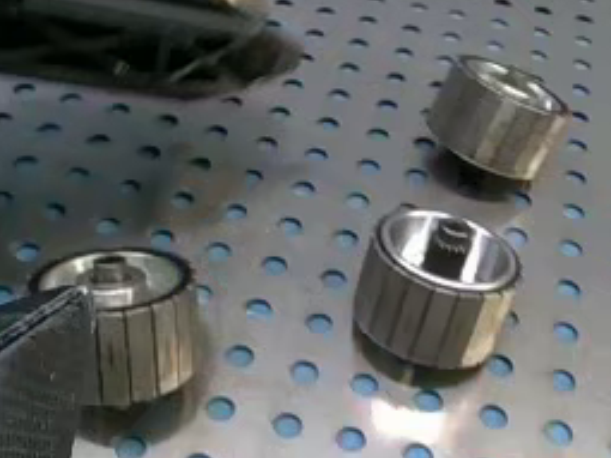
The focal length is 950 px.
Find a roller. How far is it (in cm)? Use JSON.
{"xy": [128, 322], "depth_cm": 19.0}
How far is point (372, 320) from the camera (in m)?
0.222
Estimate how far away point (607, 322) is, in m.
0.244
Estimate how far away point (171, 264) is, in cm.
20.8
